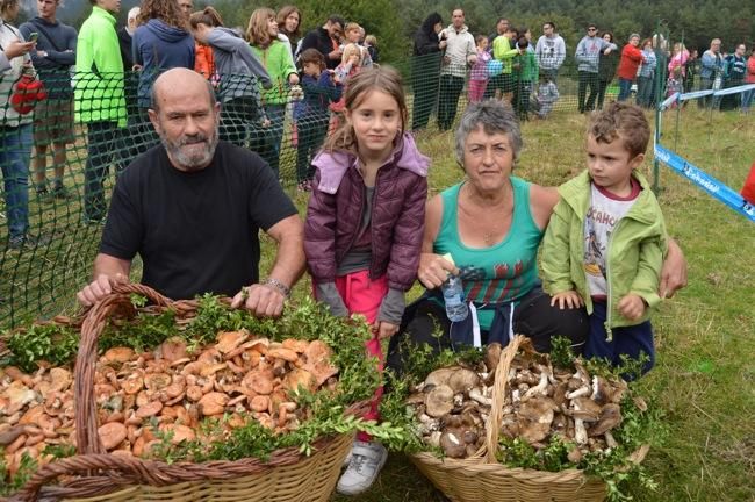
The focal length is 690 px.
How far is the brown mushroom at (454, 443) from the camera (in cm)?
265.6
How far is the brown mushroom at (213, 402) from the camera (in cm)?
228.0
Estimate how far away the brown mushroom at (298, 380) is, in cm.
239.6
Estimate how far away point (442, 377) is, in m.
2.93
